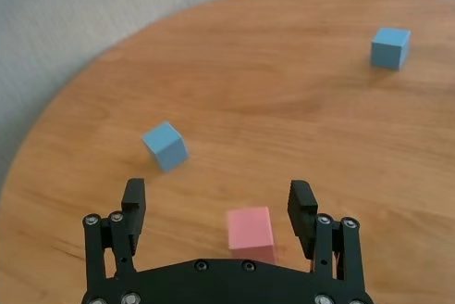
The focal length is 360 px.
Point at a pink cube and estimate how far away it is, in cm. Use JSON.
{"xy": [252, 231], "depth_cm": 24.9}
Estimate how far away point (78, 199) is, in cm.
35.4
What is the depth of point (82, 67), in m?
0.568
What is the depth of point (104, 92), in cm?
48.7
